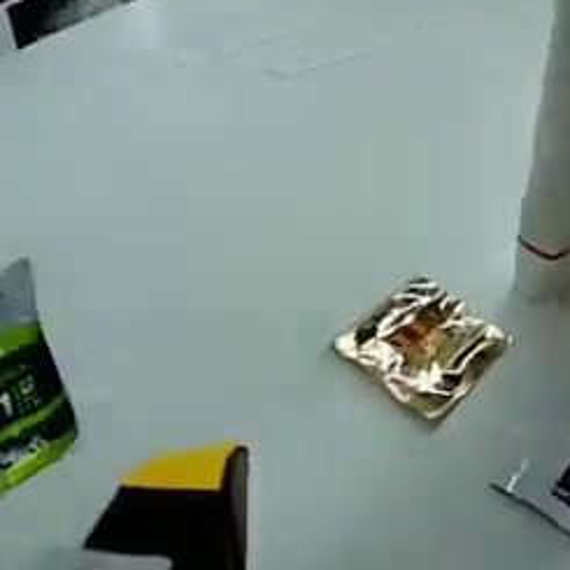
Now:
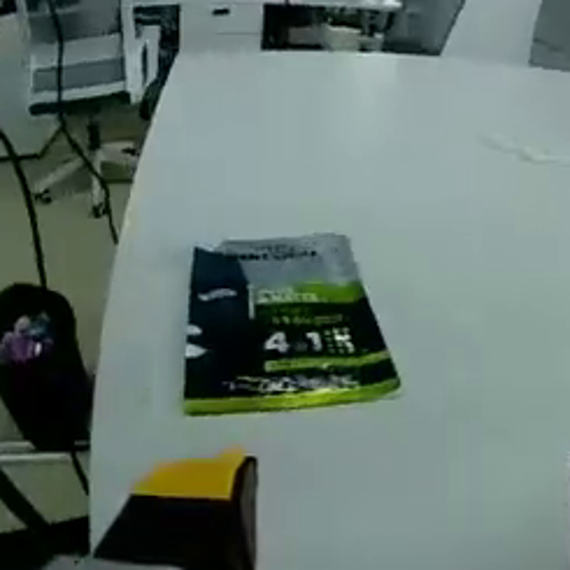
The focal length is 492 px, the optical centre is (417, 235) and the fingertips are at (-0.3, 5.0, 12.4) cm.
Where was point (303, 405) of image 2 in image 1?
[8, 486]
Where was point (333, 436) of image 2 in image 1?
[37, 513]
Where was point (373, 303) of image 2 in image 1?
[48, 337]
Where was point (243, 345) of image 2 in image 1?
out of view
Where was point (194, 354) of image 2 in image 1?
out of view
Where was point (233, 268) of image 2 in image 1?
out of view
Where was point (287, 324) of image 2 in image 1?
out of view
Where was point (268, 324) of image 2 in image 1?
out of view
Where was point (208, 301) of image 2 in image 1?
out of view
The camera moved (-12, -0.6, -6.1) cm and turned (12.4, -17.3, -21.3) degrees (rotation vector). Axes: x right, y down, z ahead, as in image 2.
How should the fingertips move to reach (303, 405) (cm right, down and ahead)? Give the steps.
Same point in image 1: (8, 486)
Lens distortion: too large to triangulate
Estimated depth ~ 24.1 cm
Right of the camera ~ -6.0 cm
Down from the camera ~ 8.9 cm
Offset = (right, down, depth) - fingertips = (-6.0, 8.9, 24.1) - (-0.3, 5.0, 12.4) = (-5.7, 3.9, 11.7) cm
Would closing now pinch that exact spot? no
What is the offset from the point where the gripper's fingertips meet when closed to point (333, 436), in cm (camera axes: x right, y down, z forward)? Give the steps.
Same point in image 1: (37, 513)
Lens distortion: too large to triangulate
Estimated depth ~ 22.9 cm
Right of the camera ~ -4.2 cm
Down from the camera ~ 10.0 cm
Offset = (right, down, depth) - fingertips = (-4.2, 10.0, 22.9) - (-0.3, 5.0, 12.4) = (-3.9, 5.0, 10.5) cm
Would closing now pinch that exact spot? no
